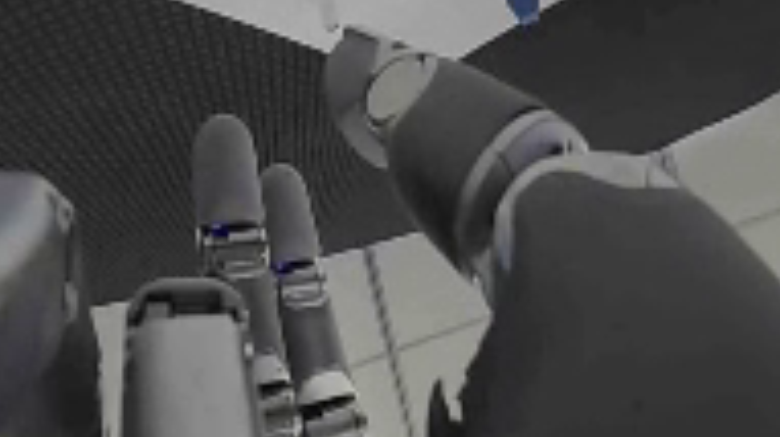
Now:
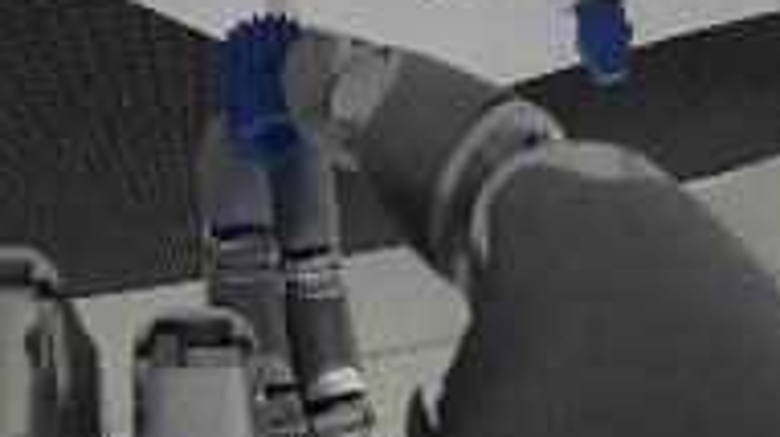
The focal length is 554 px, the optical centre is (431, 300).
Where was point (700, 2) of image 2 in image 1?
out of view
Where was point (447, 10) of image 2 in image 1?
[418, 0]
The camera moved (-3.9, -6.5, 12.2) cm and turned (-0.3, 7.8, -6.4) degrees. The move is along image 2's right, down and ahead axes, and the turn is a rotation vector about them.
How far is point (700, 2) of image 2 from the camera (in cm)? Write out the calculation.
In image 1: out of view, so can't triangulate
Depth by eye ≈ 20.4 cm
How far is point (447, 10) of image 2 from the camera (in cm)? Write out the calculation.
In image 1: (418, 0)
Lens distortion: too large to triangulate
Depth by eye ≈ 18.4 cm
